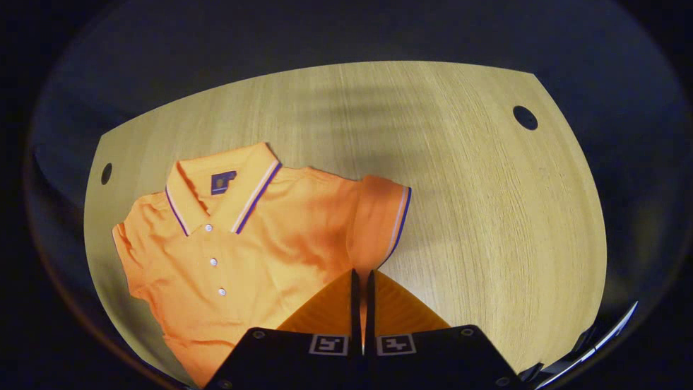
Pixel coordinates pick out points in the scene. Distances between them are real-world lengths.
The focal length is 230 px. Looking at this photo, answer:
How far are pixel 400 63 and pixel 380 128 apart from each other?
166mm

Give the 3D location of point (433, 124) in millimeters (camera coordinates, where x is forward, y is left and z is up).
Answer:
(276, -116, 106)

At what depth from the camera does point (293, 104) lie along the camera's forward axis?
298 mm

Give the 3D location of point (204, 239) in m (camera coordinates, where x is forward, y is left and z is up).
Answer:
(0.231, 0.170, -0.064)

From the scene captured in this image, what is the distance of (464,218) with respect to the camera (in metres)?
0.23

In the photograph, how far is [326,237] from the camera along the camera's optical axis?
9.37 inches

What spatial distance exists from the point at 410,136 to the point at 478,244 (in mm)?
172

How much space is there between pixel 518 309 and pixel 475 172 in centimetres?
21.7

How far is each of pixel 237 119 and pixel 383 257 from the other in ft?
0.97

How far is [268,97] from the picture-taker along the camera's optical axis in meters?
0.30

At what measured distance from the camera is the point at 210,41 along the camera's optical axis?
20.5 centimetres

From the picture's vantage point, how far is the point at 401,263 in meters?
0.22

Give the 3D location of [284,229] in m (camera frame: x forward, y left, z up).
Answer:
(0.239, 0.067, -0.043)

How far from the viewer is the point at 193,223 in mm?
237

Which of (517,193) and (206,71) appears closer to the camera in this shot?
(517,193)

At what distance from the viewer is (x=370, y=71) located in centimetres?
31.3

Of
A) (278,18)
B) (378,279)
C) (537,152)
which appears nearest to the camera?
(378,279)

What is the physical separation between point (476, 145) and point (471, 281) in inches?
7.72

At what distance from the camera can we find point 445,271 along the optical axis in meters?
0.22

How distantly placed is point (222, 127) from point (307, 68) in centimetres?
17.7

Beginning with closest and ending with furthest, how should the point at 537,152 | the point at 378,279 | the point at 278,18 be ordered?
the point at 378,279, the point at 278,18, the point at 537,152

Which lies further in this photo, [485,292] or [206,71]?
[206,71]

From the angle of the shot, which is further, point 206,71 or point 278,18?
point 206,71
